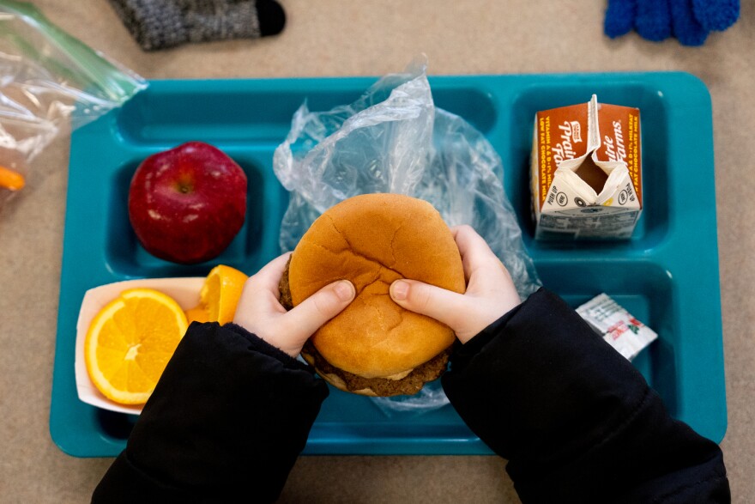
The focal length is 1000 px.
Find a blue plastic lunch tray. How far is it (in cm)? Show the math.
Position in the image: (492, 109)
Edges: (65, 227), (714, 238)
Apparent span = √((714 - 65)² + (238 - 227)²) = 649 px
True span ≈ 36.7 cm
Depth = focal length · true span / apparent span = 1000 · 36.7 / 649 = 56.5 cm
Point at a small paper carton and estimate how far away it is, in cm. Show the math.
Position in the image: (587, 172)
Edges: (580, 237), (594, 94)
Apparent span = √((594 - 580)² + (237 - 94)²) = 144 px
True span ≈ 7.4 cm
Depth = focal length · true span / apparent span = 1000 · 7.4 / 144 = 51.4 cm
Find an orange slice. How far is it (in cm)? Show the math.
Position in the image: (133, 343)
Edges: (105, 396), (160, 292)
Apparent span = √((160 - 105)² + (396 - 292)²) = 118 px
True span ≈ 6.3 cm
Depth = focal length · true span / apparent span = 1000 · 6.3 / 118 = 53.4 cm
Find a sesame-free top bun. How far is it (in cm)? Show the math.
Position in the image: (371, 269)
Edges: (377, 394), (378, 195)
Apparent span = √((378 - 377)² + (394 - 195)²) = 199 px
True span ≈ 9.4 cm
Depth = focal length · true span / apparent span = 1000 · 9.4 / 199 = 47.2 cm
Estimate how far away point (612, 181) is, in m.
0.493
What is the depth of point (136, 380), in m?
0.530
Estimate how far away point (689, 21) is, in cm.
58.7
